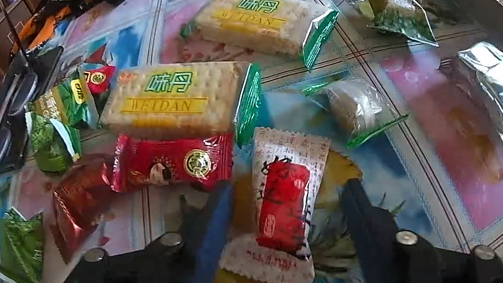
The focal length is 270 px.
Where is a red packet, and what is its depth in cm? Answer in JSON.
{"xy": [281, 222], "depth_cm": 10.3}
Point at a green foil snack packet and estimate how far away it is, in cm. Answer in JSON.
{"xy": [399, 13], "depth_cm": 17.2}
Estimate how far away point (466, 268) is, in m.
0.057
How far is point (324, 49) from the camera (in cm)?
18.5
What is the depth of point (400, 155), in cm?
13.4
